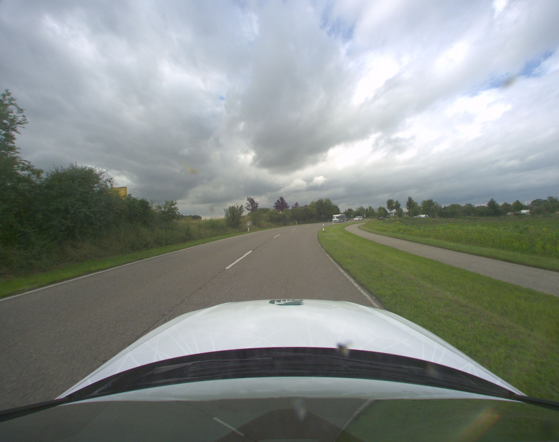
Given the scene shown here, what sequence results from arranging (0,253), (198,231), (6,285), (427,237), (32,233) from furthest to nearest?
(198,231), (427,237), (32,233), (0,253), (6,285)

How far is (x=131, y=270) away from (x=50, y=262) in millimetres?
2656

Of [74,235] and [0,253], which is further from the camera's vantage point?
[74,235]

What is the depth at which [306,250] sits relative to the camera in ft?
34.9

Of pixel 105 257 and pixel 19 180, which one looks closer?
pixel 19 180

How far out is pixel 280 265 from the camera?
22.9 feet

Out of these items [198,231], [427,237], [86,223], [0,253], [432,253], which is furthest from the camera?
[198,231]

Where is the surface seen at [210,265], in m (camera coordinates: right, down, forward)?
(-2.51, 1.55, 7.22)

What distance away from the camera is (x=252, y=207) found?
4979 cm

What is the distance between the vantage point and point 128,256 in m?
8.72

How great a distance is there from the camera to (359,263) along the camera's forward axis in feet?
22.8

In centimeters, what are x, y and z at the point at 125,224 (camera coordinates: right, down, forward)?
(-872, 26, 1151)

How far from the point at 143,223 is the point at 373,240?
1532 cm

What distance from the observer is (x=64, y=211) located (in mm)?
7562

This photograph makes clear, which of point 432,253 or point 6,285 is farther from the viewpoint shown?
point 432,253

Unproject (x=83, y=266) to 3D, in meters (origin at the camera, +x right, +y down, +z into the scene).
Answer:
(-6.75, 1.54, 7.05)

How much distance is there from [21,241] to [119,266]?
3.03 metres

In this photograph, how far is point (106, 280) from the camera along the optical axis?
533 centimetres

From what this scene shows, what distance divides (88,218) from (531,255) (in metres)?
16.7

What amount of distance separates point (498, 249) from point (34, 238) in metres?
17.8

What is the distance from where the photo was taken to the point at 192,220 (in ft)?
71.1

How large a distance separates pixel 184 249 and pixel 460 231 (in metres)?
15.6

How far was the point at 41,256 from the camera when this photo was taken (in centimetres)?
681
